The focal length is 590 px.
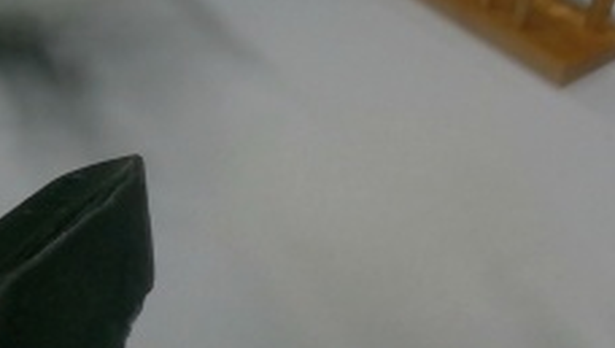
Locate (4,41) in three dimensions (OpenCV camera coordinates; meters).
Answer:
(-0.189, -0.083, 0.385)

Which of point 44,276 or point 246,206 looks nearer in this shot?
point 44,276

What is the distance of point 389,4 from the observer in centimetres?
40.3

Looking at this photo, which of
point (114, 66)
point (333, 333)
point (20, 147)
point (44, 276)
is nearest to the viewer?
point (44, 276)

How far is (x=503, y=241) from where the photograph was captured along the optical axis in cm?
24.9

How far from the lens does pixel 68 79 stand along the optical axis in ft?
1.15

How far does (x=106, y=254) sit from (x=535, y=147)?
25.7 cm

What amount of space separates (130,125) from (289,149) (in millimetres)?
87

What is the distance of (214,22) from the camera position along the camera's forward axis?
0.39 m

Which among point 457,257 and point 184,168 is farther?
point 184,168

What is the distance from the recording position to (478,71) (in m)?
0.34

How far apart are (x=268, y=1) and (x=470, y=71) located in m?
0.15

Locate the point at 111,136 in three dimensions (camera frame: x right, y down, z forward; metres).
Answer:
(-0.100, -0.020, 0.314)

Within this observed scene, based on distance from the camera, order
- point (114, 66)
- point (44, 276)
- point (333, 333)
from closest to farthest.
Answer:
1. point (44, 276)
2. point (333, 333)
3. point (114, 66)

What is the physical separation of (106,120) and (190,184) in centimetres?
7.3

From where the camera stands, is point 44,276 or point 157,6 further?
point 157,6

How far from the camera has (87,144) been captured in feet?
1.02

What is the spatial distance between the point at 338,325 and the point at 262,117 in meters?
0.13

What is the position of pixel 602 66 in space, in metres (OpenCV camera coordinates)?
(0.180, -0.066, 0.338)

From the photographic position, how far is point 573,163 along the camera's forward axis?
281 mm

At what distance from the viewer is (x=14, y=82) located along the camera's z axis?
13.85 inches

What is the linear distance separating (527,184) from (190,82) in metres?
0.20

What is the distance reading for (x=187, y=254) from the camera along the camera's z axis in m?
0.26
